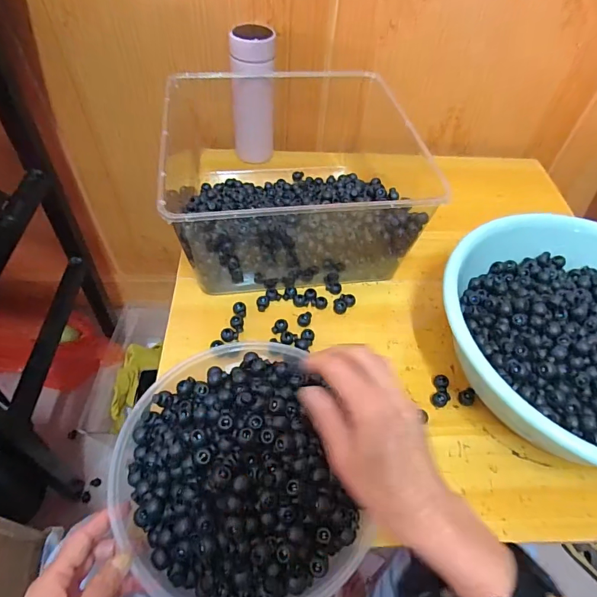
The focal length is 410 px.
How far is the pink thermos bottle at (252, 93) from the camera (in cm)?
63.4
